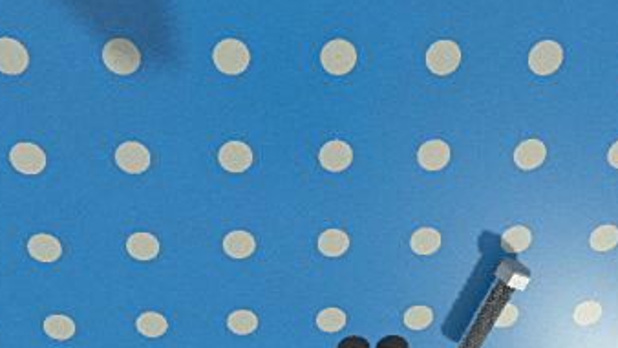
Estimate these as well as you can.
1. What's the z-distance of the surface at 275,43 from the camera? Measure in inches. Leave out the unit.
5.2
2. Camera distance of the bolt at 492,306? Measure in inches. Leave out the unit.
6.1
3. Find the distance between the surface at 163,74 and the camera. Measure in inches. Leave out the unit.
5.2
